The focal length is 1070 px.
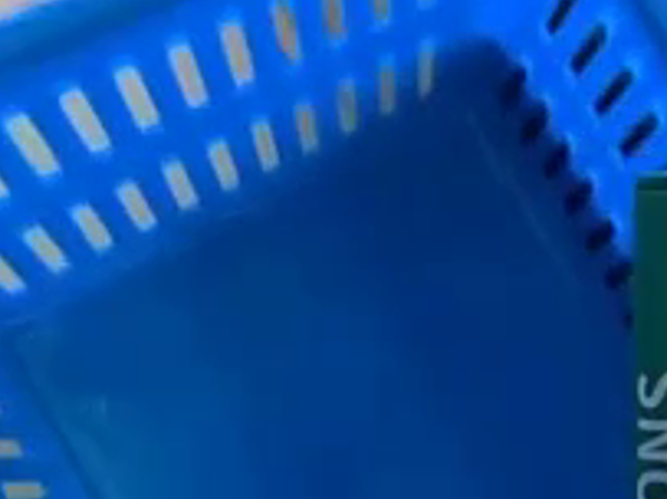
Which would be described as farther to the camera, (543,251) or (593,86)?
(543,251)

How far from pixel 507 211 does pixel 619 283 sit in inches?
0.86

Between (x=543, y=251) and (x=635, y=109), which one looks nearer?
(x=635, y=109)

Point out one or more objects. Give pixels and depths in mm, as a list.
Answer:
- blue bin [4, 218]: 153 mm

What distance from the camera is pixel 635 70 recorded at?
5.43 inches

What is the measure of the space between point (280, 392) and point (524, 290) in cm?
4.2

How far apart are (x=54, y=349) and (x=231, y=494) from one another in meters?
0.03

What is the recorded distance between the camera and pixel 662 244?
3.74 inches

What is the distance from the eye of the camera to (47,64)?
5.19 inches

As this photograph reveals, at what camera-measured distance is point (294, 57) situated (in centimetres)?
15.8

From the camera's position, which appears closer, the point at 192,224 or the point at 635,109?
the point at 635,109

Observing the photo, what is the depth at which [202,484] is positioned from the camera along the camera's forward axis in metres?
0.17

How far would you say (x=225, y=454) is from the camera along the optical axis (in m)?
0.17

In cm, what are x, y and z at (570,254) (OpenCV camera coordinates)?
(3.9, 0.1, 17.2)

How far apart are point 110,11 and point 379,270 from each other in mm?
63

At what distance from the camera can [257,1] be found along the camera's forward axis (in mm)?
138

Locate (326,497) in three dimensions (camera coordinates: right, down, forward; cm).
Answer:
(-0.1, 3.9, 16.9)

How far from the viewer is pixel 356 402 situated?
0.565 feet
